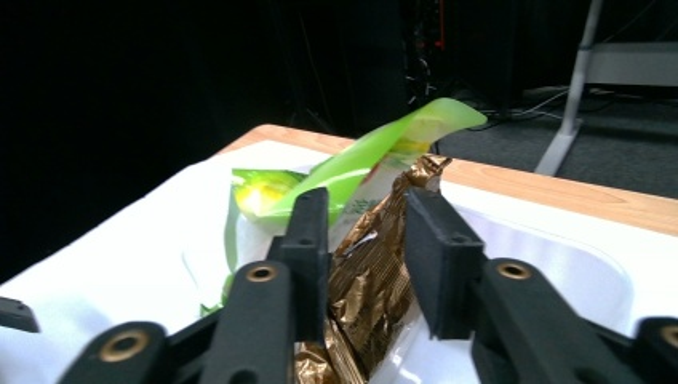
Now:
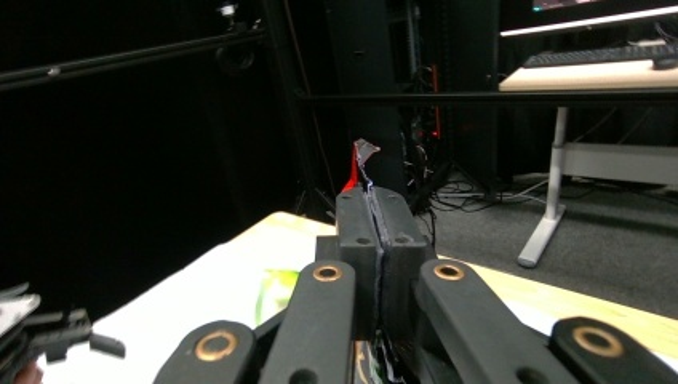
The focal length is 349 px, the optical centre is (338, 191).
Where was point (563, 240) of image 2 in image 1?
[579, 157]
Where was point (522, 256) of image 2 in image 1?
hidden
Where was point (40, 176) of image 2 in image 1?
out of view
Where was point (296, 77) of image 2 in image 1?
out of view
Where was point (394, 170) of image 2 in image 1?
[394, 86]
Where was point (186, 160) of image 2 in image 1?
[152, 77]
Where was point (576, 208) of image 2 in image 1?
[593, 123]
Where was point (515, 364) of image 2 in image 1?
on the gripper
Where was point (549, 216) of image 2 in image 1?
[565, 132]
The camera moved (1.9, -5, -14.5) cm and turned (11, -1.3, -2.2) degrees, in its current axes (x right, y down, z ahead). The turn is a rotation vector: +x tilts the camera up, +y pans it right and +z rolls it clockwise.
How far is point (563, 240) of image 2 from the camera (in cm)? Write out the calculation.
Same point in image 1: (579, 157)
Lens distortion: small
Corrected for the turn = (579, 157) rotated by (-11, 1.3, 2.2) degrees = (591, 234)
Disparity in x = 591 - 563 = 28 px
Pixels from centre = 591 - 338 = 253 px
Depth = (focal length * move right - pixels from centre * move ahead) / disparity = (349 * 1.9 - 253 * (-14.5)) / 28 = (663.1 - (-3668.5)) / 28 = 4331.6 / 28 = 154.7 cm
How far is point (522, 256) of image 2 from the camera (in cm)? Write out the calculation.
Same point in image 1: hidden, so can't triangulate
Estimated depth ≈ 142.4 cm
